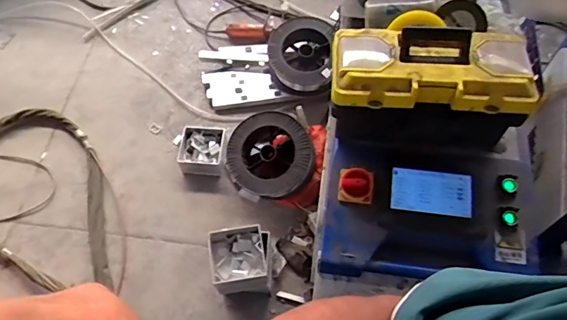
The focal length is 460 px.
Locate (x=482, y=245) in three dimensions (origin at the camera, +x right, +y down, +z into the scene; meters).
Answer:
(0.380, 0.163, 0.888)

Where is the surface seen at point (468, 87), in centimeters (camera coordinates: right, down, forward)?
(31.9, -12.4, 80.2)

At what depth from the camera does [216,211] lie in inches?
64.34

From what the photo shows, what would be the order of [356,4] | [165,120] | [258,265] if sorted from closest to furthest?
[356,4] → [258,265] → [165,120]

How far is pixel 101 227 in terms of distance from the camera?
5.339ft

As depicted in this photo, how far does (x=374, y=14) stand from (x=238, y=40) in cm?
104.0

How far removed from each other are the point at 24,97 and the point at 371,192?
164.8 cm

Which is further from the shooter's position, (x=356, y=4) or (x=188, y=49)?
(x=188, y=49)

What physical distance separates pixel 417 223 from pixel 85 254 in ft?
3.819

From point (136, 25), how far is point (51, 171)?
2.525ft

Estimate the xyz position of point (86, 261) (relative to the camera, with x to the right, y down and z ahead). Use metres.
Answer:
(-0.665, 0.340, 1.567)

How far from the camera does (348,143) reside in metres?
0.941

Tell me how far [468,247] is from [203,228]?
3.212ft

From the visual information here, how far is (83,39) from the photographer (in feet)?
6.857

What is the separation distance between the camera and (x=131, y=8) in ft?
7.109

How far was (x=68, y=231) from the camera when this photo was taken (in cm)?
162.6

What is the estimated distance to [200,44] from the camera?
2.047 metres

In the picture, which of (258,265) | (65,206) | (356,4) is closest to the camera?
(356,4)

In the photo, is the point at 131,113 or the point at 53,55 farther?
the point at 53,55

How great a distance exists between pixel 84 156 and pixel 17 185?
0.253 metres

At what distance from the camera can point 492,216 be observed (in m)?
0.898

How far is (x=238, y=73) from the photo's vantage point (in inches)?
74.60

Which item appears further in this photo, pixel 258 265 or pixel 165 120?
pixel 165 120
